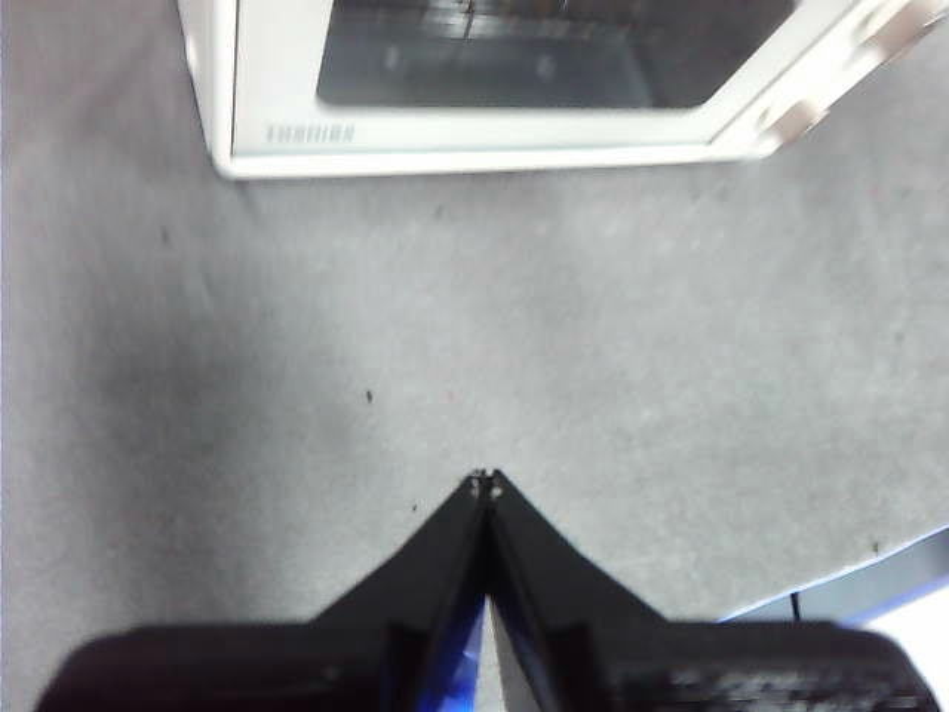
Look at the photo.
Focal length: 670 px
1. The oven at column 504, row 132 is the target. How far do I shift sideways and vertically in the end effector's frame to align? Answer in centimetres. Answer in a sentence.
The in-plane displacement from the gripper axis to the oven at column 504, row 132 amounts to 0.9 cm right and 5.7 cm up.
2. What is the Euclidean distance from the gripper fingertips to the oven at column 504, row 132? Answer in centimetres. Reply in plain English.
Straight-line range from the fingertips to the oven at column 504, row 132: 27.4 cm.
